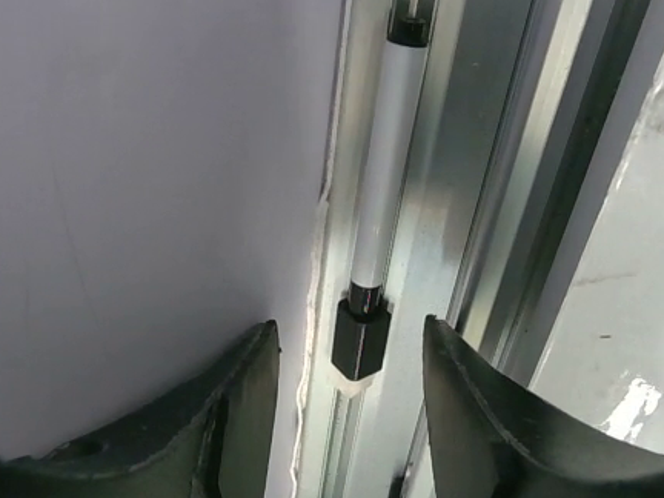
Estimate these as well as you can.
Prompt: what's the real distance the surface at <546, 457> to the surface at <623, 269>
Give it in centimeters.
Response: 4.9

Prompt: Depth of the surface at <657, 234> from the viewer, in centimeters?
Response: 9.9

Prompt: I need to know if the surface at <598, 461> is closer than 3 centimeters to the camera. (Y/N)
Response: N.

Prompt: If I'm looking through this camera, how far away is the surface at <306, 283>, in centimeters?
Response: 17.2

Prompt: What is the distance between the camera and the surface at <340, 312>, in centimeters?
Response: 17.5

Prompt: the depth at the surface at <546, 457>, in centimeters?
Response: 6.8

